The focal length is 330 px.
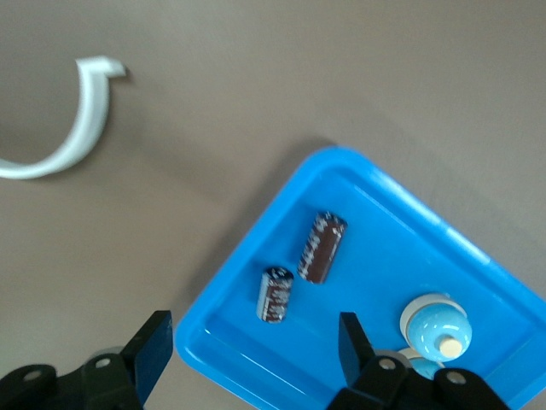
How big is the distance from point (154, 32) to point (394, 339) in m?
0.376

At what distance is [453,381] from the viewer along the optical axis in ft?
0.320

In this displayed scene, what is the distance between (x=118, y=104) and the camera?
0.294 metres

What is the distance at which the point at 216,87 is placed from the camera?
289 millimetres

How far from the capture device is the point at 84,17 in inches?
10.85

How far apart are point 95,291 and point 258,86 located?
0.266 meters

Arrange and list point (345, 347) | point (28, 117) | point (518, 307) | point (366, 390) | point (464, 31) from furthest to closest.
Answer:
1. point (518, 307)
2. point (28, 117)
3. point (464, 31)
4. point (345, 347)
5. point (366, 390)

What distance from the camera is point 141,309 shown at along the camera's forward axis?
34.9 cm

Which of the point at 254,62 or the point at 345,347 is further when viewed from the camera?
the point at 254,62

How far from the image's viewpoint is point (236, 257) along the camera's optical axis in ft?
0.969

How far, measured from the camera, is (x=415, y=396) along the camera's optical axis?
101mm

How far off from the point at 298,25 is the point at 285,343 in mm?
309

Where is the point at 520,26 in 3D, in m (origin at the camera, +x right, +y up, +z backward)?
(0.202, 0.150, -0.270)

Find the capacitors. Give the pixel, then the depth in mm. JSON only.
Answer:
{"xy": [276, 295], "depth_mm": 310}

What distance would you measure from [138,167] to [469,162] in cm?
30.6

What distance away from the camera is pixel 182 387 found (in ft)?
1.229

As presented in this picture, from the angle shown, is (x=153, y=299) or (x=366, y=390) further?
(x=153, y=299)

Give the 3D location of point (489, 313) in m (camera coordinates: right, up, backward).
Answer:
(0.221, -0.108, -0.339)
